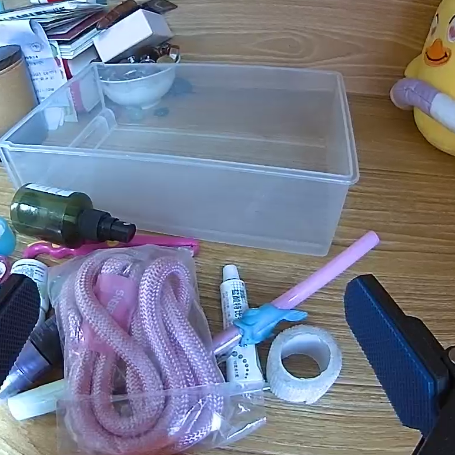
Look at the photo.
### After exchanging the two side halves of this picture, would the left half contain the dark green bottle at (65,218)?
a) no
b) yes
a)

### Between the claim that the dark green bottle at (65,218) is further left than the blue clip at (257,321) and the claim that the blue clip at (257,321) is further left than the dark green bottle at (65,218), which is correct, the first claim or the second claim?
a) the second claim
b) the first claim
b)

